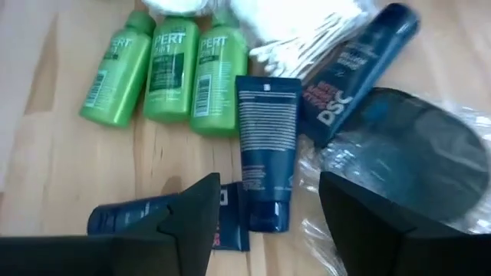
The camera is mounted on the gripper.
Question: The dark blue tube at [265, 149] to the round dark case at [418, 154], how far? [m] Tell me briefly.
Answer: Roughly 0.088m in a straight line.

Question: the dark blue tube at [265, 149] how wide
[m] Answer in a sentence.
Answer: That'd be about 0.034m.

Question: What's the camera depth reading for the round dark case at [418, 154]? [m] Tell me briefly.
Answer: Roughly 0.143m from the viewpoint.

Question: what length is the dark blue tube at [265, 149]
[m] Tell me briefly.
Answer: Best guess, 0.099m.

